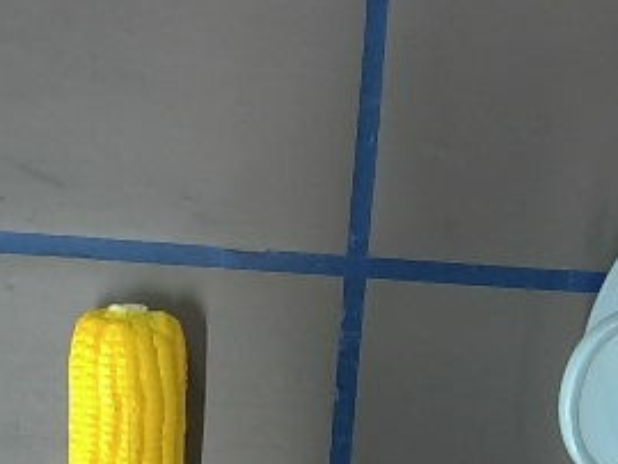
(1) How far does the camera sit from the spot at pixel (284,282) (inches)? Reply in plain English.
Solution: Somewhere near 19 in.
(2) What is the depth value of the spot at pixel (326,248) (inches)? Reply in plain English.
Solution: Depth: 19 in.
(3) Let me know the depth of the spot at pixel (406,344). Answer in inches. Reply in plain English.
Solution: 19 in.
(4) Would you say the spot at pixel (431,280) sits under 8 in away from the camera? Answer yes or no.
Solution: No.
